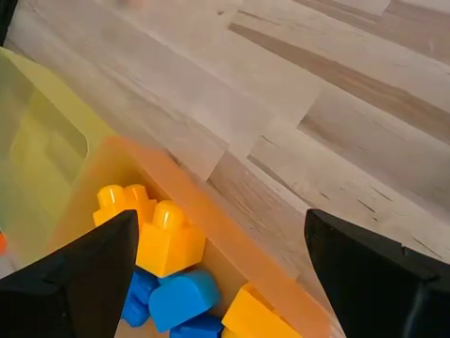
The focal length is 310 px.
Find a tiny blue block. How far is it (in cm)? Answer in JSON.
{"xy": [188, 295], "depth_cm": 26.2}
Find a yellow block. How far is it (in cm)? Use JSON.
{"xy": [172, 239], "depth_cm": 24.3}
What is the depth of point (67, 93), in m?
0.398
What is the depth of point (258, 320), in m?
0.235
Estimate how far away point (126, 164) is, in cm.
31.4
